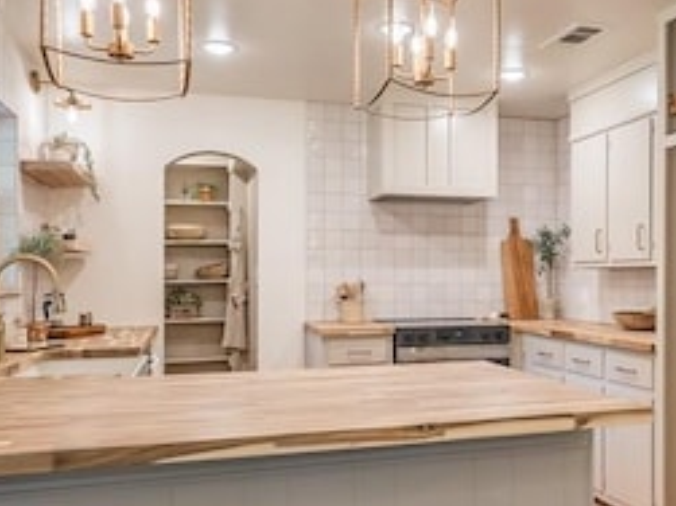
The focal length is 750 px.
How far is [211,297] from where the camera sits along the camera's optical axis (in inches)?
263

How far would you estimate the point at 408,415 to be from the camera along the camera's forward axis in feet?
5.37

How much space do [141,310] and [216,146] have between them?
3.97 ft

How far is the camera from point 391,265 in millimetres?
5338

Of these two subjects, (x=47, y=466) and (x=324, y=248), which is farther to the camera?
(x=324, y=248)

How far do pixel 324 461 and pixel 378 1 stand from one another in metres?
2.18

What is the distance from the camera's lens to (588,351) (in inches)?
157

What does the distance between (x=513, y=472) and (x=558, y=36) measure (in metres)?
2.49

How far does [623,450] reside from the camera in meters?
3.68

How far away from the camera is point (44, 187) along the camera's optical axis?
4.76m

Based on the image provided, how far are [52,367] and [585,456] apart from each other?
2.50 m

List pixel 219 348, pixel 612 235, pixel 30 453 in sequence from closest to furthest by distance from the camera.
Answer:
pixel 30 453
pixel 612 235
pixel 219 348

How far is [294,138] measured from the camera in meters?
5.25

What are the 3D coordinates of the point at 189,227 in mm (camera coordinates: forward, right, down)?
(6628, -1232, -213)

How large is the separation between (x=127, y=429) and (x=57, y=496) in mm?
269

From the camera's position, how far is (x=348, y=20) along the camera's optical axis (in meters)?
3.58

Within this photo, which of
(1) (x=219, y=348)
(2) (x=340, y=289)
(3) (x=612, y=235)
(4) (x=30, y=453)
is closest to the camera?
(4) (x=30, y=453)

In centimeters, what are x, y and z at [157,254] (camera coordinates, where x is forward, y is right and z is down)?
(517, -117, 1)

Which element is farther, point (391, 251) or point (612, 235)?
point (391, 251)

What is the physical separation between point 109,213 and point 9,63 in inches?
55.9

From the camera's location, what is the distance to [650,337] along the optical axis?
3.58m

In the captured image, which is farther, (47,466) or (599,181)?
(599,181)

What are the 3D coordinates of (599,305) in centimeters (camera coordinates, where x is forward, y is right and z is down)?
(484, 176, 35)
